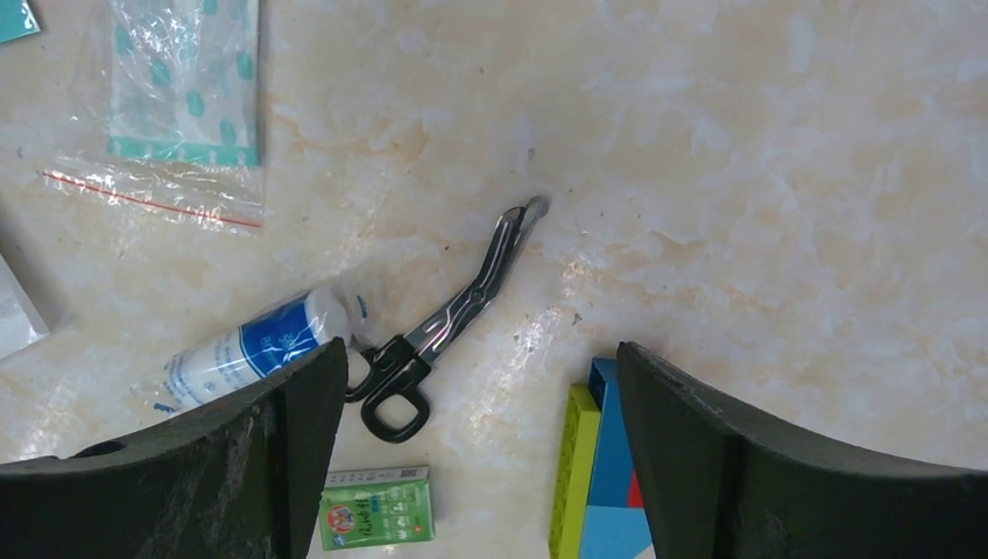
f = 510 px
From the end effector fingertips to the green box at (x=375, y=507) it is 15.4 centimeters.
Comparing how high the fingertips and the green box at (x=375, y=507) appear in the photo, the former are higher.
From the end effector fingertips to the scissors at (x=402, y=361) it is 11.6 centimeters.
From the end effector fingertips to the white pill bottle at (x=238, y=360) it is 13.5 centimeters.
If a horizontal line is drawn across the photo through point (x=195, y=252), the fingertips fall below it.
